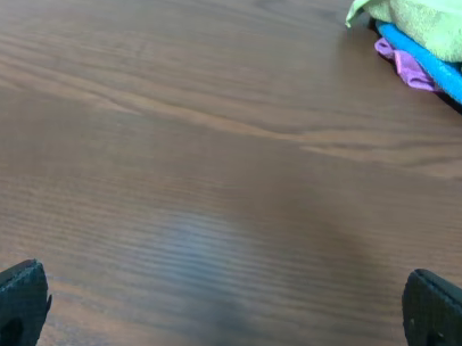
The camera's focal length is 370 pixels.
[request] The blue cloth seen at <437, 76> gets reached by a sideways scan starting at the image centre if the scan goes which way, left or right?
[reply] right
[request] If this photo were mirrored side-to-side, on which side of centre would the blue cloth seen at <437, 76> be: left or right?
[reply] left
